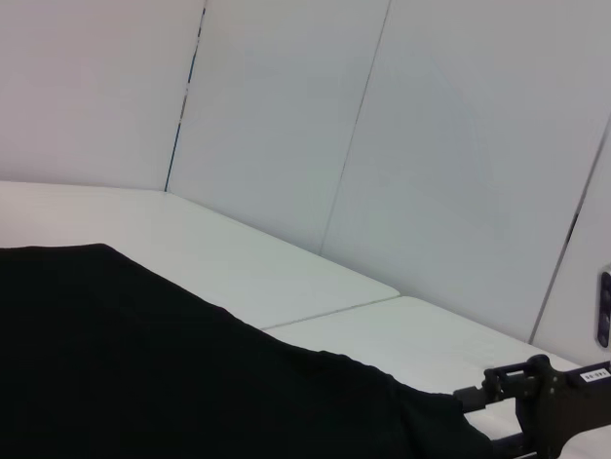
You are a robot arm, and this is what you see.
Q: Find the depth of the shirt located at (142, 365).
A: Roughly 48.3cm.
Q: Estimate the camera's range to pixel (150, 191).
A: Roughly 116.0cm.
Q: Give me the depth of pixel (202, 282).
A: Roughly 73.4cm.
Q: How far away from the viewer does pixel (414, 61) sit?
A: Roughly 94.3cm.
Q: Based on this photo, what's the distance between the shirt located at (142, 365) and pixel (150, 191)?
A: Roughly 72.3cm.
Q: Tell me how far into the scene pixel (392, 75) sits, measured from the camera.
A: Roughly 96.2cm.
Q: Work out how far pixel (569, 207) is from the camera's viewpoint.
A: Roughly 83.5cm.
